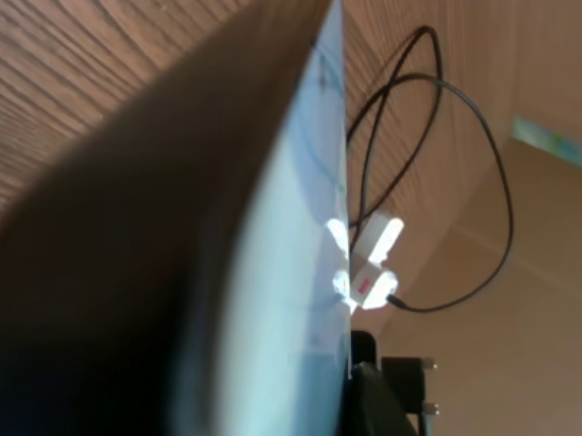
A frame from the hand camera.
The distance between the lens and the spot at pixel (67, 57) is 18.8 cm.
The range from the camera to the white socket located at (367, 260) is 54.1 cm.
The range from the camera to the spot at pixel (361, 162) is 45.2 cm.
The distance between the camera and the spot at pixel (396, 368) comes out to 18.5 cm.
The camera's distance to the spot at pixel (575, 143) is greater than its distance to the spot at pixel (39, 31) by 67.7 cm.
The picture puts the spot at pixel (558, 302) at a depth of 82.8 cm.
